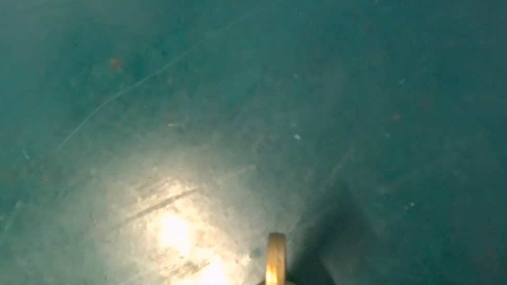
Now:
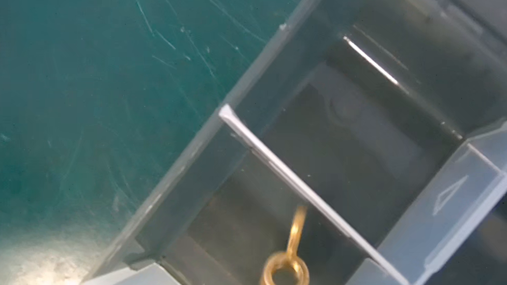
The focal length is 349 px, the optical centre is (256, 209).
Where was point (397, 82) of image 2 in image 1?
out of view
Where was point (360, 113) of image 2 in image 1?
out of view
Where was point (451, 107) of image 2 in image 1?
out of view
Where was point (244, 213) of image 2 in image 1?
out of view
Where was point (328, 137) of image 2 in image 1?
out of view
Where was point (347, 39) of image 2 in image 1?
out of view
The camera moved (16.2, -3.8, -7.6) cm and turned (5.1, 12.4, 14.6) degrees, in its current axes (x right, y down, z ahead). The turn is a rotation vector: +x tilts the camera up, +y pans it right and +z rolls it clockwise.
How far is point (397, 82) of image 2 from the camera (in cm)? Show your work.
In image 1: out of view, so can't triangulate
Depth ~ 14.9 cm
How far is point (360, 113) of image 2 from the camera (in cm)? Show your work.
In image 1: out of view, so can't triangulate
Depth ~ 15.0 cm
